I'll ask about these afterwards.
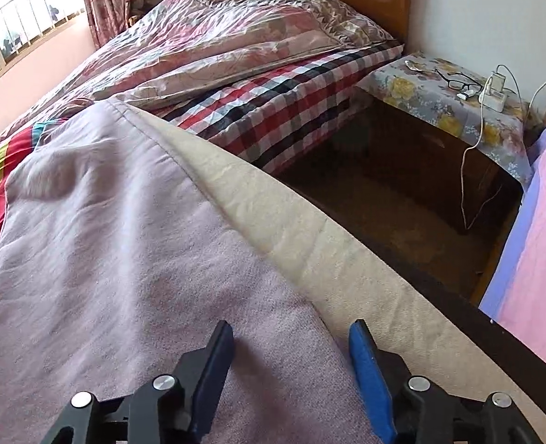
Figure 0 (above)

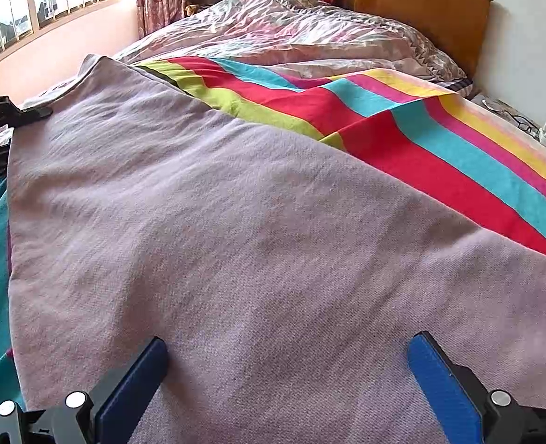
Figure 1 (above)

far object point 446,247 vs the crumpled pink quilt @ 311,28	the crumpled pink quilt @ 311,28
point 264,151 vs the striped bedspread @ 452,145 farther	the striped bedspread @ 452,145
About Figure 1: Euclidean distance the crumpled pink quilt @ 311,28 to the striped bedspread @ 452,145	117.4 cm
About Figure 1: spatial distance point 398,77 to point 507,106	110.1 cm
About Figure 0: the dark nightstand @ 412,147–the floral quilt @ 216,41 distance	72.6 cm
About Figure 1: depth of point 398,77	34.3 cm
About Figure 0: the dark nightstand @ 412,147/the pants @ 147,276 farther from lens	the dark nightstand
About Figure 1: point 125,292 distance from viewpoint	11.9 cm
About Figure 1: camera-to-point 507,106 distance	91.1 cm
